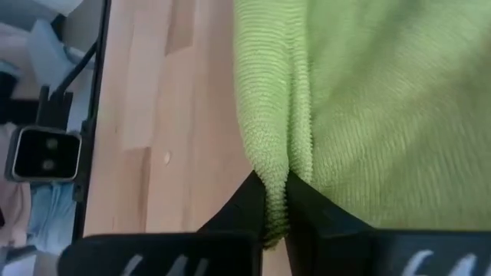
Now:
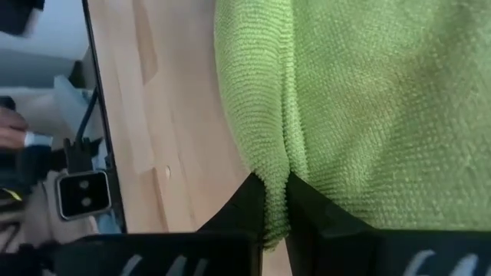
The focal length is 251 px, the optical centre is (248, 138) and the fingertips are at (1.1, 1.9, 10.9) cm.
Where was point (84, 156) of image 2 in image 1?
[61, 111]
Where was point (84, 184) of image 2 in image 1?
[51, 143]
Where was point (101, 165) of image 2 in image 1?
[76, 128]
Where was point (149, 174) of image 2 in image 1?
[140, 153]
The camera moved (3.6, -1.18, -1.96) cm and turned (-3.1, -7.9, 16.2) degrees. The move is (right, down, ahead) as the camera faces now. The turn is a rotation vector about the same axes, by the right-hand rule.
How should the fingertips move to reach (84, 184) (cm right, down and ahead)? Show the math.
In image 1: (51, 143)
Lens distortion: small
Corrected for the turn = (51, 143) rotated by (3.1, 7.9, -16.2) degrees = (108, 175)
Shift in x = 108 - 84 = 24 px
Pixels from centre = 108 - 248 = -140 px
Depth = (focal length * move right - pixels from centre * move ahead) / shift = (251 * 3.6 - (-140) * (-1.96)) / 24 = (903.6 - 274.4) / 24 = 629.2 / 24 = 26.2 cm
Right of the camera: about -17.4 cm
Down from the camera: about 4.8 cm
Offset = (right, down, depth) - fingertips = (-17.4, 4.8, 26.2) - (1.1, 1.9, 10.9) = (-18.5, 2.9, 15.3) cm
Between the fingers? no
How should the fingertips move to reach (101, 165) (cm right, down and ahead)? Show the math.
In image 1: (76, 128)
Lens distortion: small
Corrected for the turn = (76, 128) rotated by (3.1, 7.9, -16.2) degrees = (124, 156)
Shift in x = 124 - 101 = 23 px
Pixels from centre = 124 - 248 = -124 px
Depth = (focal length * move right - pixels from centre * move ahead) / shift = (251 * 3.6 - (-124) * (-1.96)) / 23 = (903.6 - 243.04) / 23 = 660.56 / 23 = 28.7 cm
Right of the camera: about -17.0 cm
Down from the camera: about 3.1 cm
Offset = (right, down, depth) - fingertips = (-17.0, 3.1, 28.7) - (1.1, 1.9, 10.9) = (-18.1, 1.2, 17.8) cm
Between the fingers? no
